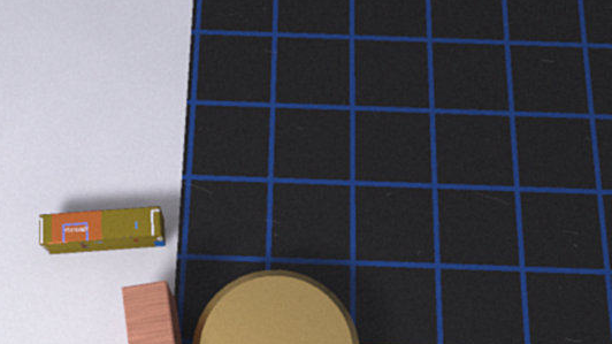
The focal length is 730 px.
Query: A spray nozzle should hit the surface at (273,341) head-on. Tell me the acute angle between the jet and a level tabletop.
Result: Roughly 90°.
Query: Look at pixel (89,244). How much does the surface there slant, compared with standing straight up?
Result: Roughly 1°.
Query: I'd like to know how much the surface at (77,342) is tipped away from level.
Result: Roughly 0°.
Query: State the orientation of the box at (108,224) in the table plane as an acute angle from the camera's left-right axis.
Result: Roughly 6°.
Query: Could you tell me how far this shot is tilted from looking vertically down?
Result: Roughly 21°.
